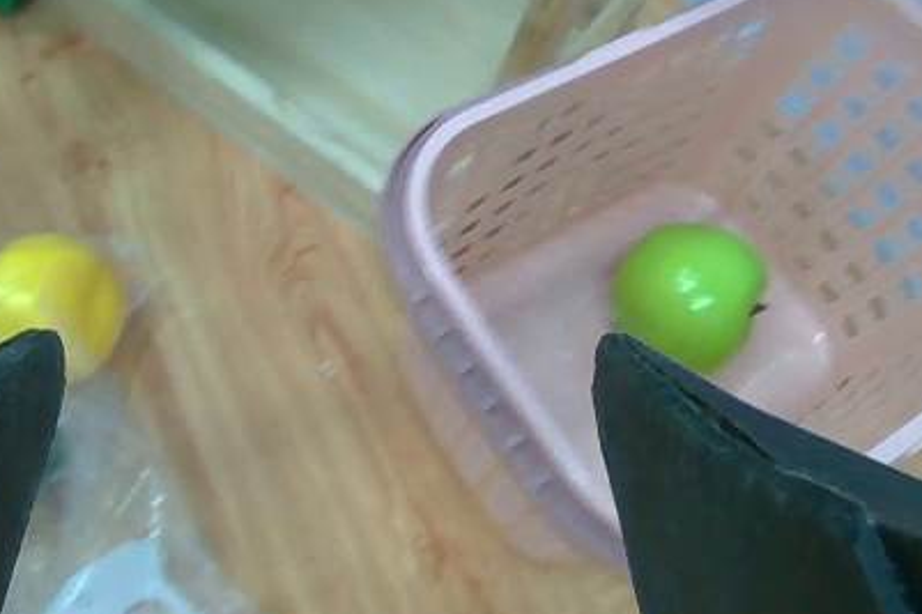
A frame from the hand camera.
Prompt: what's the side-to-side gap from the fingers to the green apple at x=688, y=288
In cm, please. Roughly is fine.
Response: Right by 17 cm.

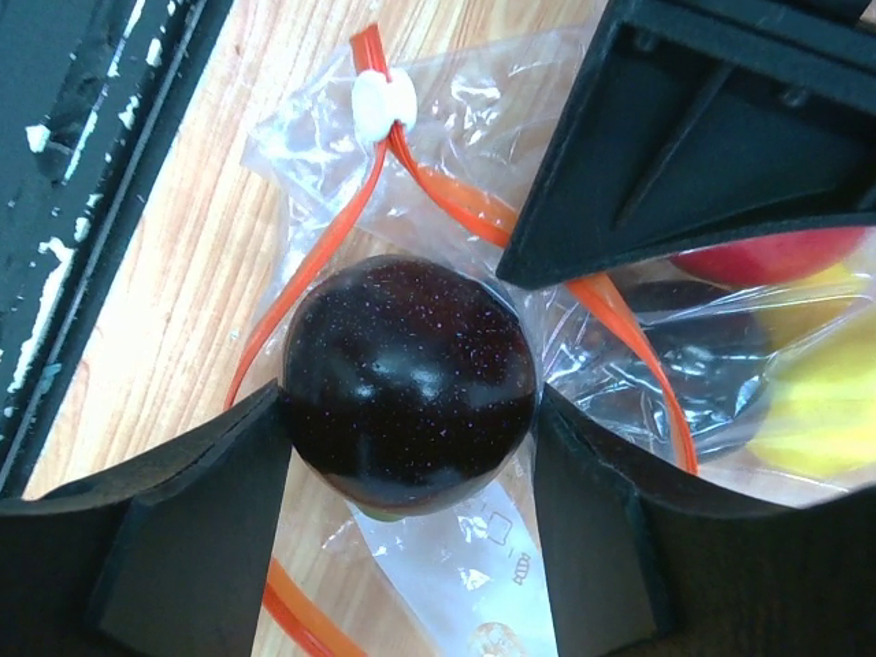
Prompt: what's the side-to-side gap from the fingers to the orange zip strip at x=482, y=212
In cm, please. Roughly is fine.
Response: Right by 2 cm.

